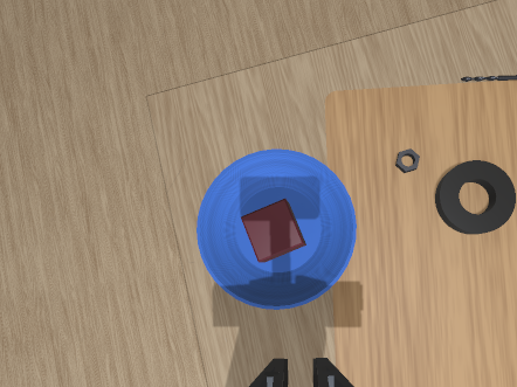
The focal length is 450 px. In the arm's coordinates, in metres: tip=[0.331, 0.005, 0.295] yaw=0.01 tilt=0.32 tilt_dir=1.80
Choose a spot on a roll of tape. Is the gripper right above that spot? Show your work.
Roll of tape: at (494, 188)
Spot straight below the gripper: (318, 306)
Error right in the image ≈ 0.159 m
Error up in the image ≈ 0.103 m
Image right, in the arm's axes = (cos(yaw), sin(yaw)) = (cos(0.01), sin(0.01)) = (1.000, 0.010)
Image up, in the arm's axes = (-sin(yaw), cos(yaw)) = (-0.010, 1.000)
Move = error right × image right + error up × image up = 0.159 × (1.000, 0.010) + 0.103 × (-0.010, 1.000) = (0.158, 0.105) m
New position = tip + move = (0.331, 0.005) + (0.158, 0.105) = (0.489, 0.110) m
Distance to move = √(0.158² + 0.105²) = 0.190 m
Lined up (within 0.02 m)? 0.190 ≥ 0.02, so no
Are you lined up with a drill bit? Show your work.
Drill bit: at (498, 77)
Spot straight below the gripper: (318, 306)
Error right in the image ≈ 0.175 m
Error up in the image ≈ 0.211 m
Image right, in the arm's axes = (cos(yaw), sin(yaw)) = (cos(0.01), sin(0.01)) = (1.000, 0.010)
Image up, in the arm's axes = (-sin(yaw), cos(yaw)) = (-0.010, 1.000)
Move = error right × image right + error up × image up = 0.175 × (1.000, 0.010) + 0.211 × (-0.010, 1.000) = (0.173, 0.213) m
New position = tip + move = (0.331, 0.005) + (0.173, 0.213) = (0.504, 0.218) m
Distance to move = √(0.173² + 0.213²) = 0.274 m
Lined up (within 0.02 m)? 0.274 ≥ 0.02, so no
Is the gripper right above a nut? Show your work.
Nut: at (412, 156)
Spot straight below the gripper: (318, 306)
Error right in the image ≈ 0.091 m
Error up in the image ≈ 0.139 m
Image right, in the arm's axes = (cos(yaw), sin(yaw)) = (cos(0.01), sin(0.01)) = (1.000, 0.010)
Image up, in the arm's axes = (-sin(yaw), cos(yaw)) = (-0.010, 1.000)
Move = error right × image right + error up × image up = 0.091 × (1.000, 0.010) + 0.139 × (-0.010, 1.000) = (0.090, 0.140) m
New position = tip + move = (0.331, 0.005) + (0.090, 0.140) = (0.421, 0.145) m
Distance to move = √(0.090² + 0.140²) = 0.166 m
Lined up (within 0.02 m)? 0.166 ≥ 0.02, so no
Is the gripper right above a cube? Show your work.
Cube: at (273, 230)
Spot straight below the gripper: (318, 306)
Error right in the image ≈ -0.035 m
Error up in the image ≈ 0.069 m
Image right, in the arm's axes = (cos(yaw), sin(yaw)) = (cos(0.01), sin(0.01)) = (1.000, 0.010)
Image up, in the arm's axes = (-sin(yaw), cos(yaw)) = (-0.010, 1.000)
Move = error right × image right + error up × image up = -0.035 × (1.000, 0.010) + 0.069 × (-0.010, 1.000) = (-0.036, 0.069) m
New position = tip + move = (0.331, 0.005) + (-0.036, 0.069) = (0.295, 0.074) m
Distance to move = √((-0.036)² + 0.069²) = 0.078 m
Lined up (within 0.02 m)? 0.078 ≥ 0.02, so no
